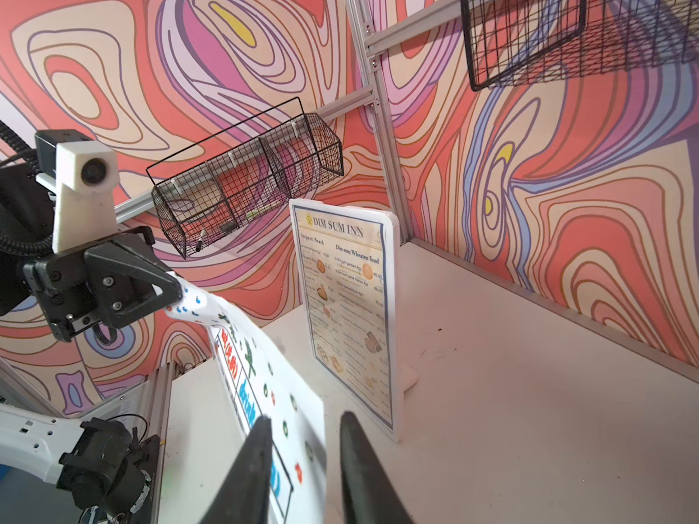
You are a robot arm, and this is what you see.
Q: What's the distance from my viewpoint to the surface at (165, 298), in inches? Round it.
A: 9
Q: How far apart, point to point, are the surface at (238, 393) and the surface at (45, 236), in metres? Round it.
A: 0.23
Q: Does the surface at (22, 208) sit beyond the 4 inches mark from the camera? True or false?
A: True.
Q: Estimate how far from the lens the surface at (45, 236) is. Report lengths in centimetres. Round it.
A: 23
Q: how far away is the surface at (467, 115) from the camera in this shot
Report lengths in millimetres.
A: 579
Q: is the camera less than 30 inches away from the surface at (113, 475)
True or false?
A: True.
